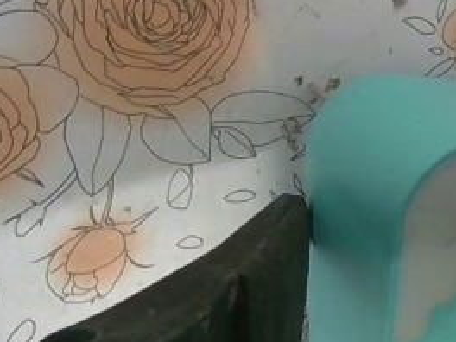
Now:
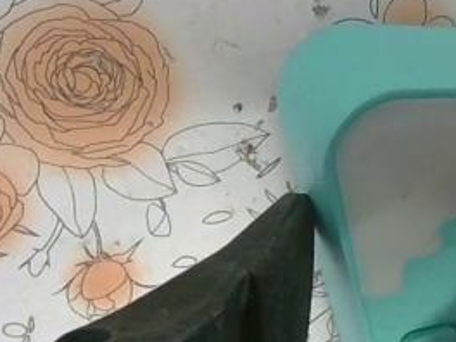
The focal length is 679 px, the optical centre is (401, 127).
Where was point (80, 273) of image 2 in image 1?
[73, 240]
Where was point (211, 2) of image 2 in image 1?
out of view
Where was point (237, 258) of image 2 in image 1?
on the gripper
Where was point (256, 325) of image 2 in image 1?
on the gripper
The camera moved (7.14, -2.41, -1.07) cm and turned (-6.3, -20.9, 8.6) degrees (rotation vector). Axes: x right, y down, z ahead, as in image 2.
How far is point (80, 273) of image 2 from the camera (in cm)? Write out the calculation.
In image 1: (73, 240)
Lens distortion: small
Corrected for the turn = (73, 240) rotated by (6.3, 20.9, -8.6) degrees = (357, 182)
Parallax in x = 357 - 80 = 277 px
Pixels from centre = 357 - 401 = -44 px
Depth = (focal length · move right - pixels from centre · move ahead) / parallax = (679 · 7.14 - (-44) · (-1.07)) / 277 = (4848.06 - 47.08) / 277 = 4800.98 / 277 = 17.3 cm
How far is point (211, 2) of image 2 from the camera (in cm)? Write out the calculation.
In image 1: out of view, so can't triangulate
Depth by eye ≈ 15.5 cm
